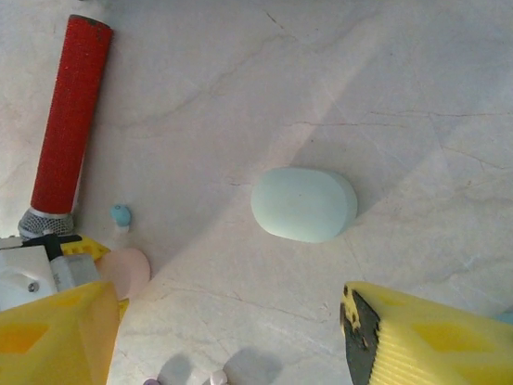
### How long is it, the red cylinder? A rough figure will do.
18 cm

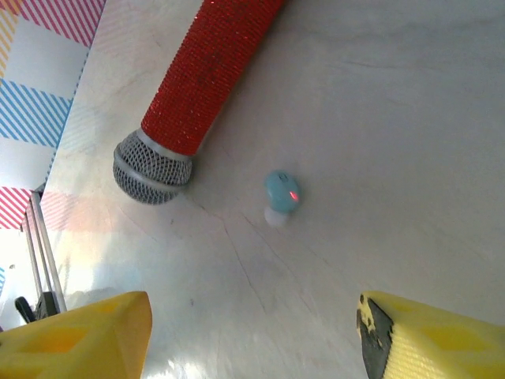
### How long is it, the pale blue-green earbud? A rough figure will do.
3 cm

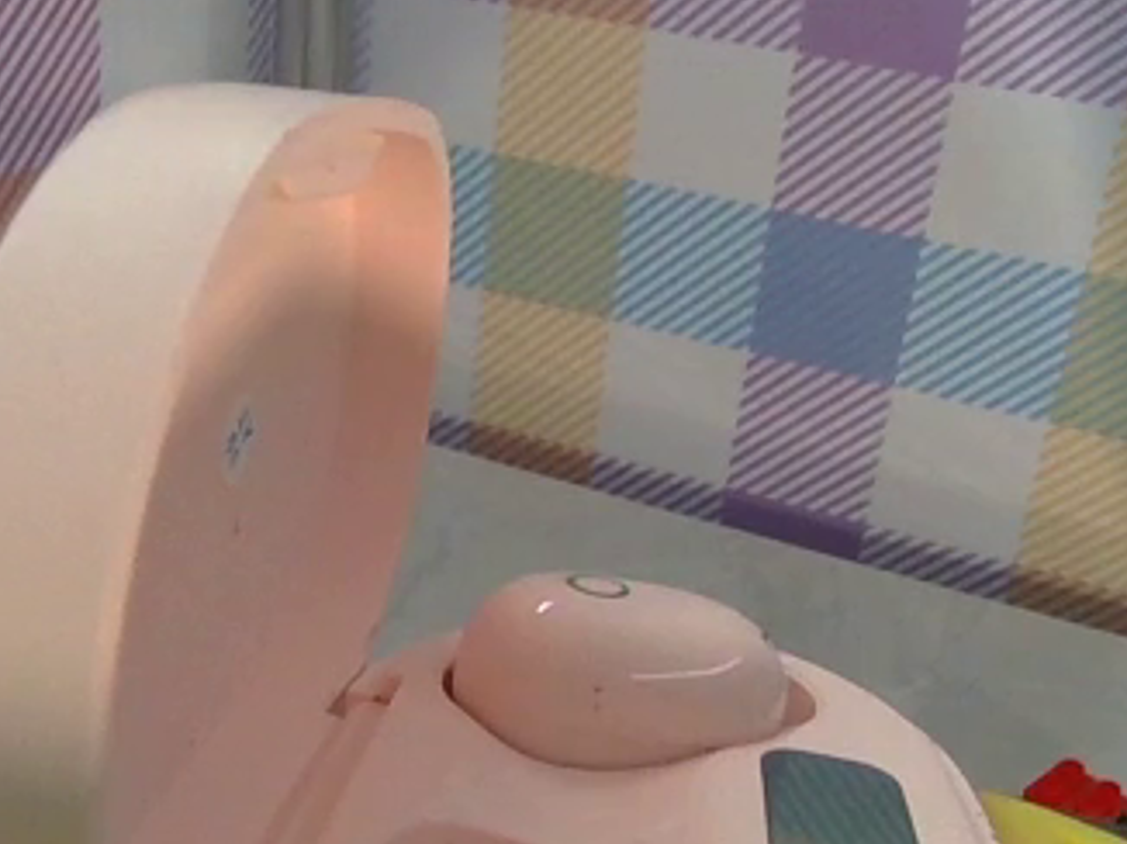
### How long is it, the seated pink earbud? A rough figure will do.
2 cm

